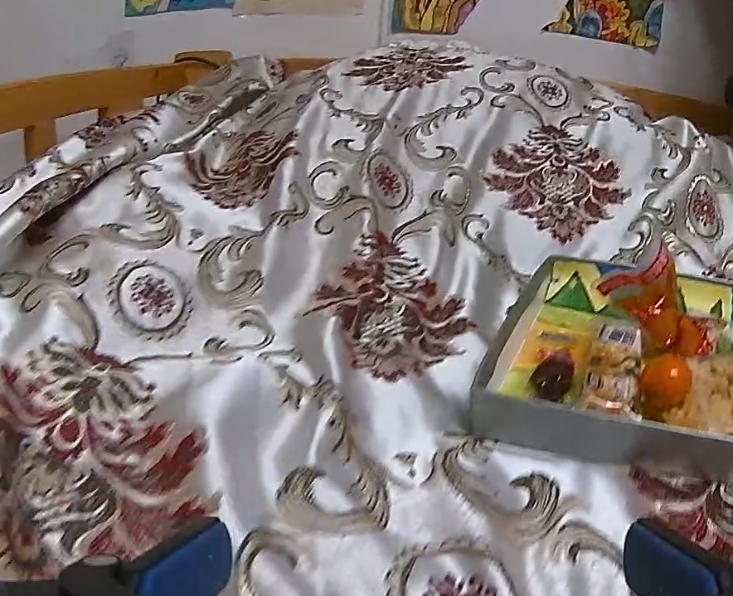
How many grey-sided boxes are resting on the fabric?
Just one
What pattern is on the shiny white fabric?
It has dark red floral motifs with curling scrolls and small ovals.
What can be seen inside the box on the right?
A round orange item and several small packets
Check if the dark small snack at x=552, y=378 is closer to camera than the tray at x=714, y=455. Write 1 for yes and 0 for no.
0
